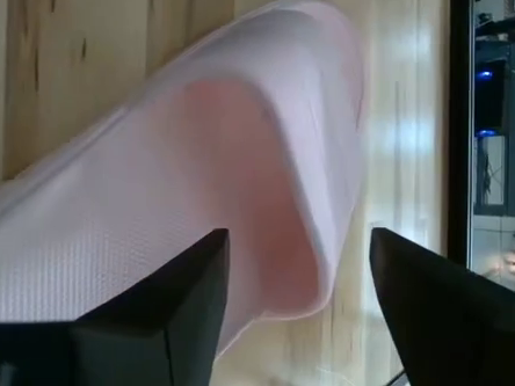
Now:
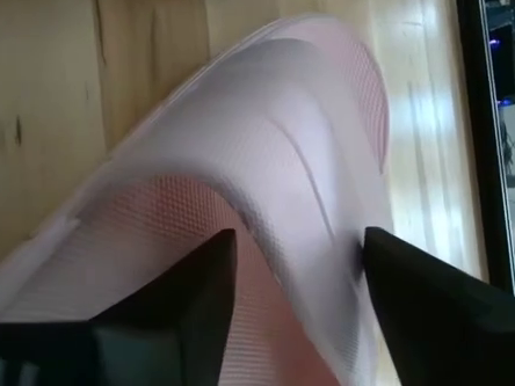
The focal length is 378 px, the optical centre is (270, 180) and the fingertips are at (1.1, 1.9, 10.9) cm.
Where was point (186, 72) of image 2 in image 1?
[214, 26]
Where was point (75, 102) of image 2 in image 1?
[127, 37]
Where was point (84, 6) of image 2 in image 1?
out of view
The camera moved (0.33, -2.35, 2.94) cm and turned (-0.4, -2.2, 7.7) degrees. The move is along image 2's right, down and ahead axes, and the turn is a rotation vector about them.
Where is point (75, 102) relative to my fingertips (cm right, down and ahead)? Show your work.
Same point in image 1: (127, 37)
Lens distortion: small
With the camera's turn undone = (127, 37) rotated by (0.4, 2.2, -7.7) degrees = (125, 55)
Shift in x = 125 − 75 = 50 px
Pixels from centre = 125 − 270 = -145 px
Depth = (focal length × move right − pixels from centre × move ahead) / shift = (378 × 0.33 − (-145) × 2.94) / 50 = (124.74 − (-426.3)) / 50 = 551.04 / 50 = 11.0 cm
Right of the camera = (x − centre x) × depth / focal length = (75 − 270) × 11.0 / 378 = -5.7 cm
Down from the camera = (y − centre y) × depth / focal length = (102 − 180) × 11.0 / 378 = -2.3 cm
From the fingertips = (right, down, depth) − fingertips = (-5.7, -2.3, 11.0) − (1.1, 1.9, 10.9) = (-6.8, -4.2, 0.1) cm
If I closed now, would that point be between the fingertips? no
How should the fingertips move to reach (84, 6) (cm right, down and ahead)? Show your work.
Same point in image 1: out of view, so can't triangulate
Depth by eye ≈ 11.4 cm
Right of the camera = (x − centre x) × depth / focal length = (84 − 270) × 11.4 / 378 = -5.6 cm
Down from the camera = (y − centre y) × depth / focal length = (6 − 180) × 11.4 / 378 = -5.2 cm
From the fingertips = (right, down, depth) − fingertips = (-5.6, -5.2, 11.4) − (1.1, 1.9, 10.9) = (-6.7, -7.1, 0.5) cm
If I closed now, would that point be between the fingertips? no
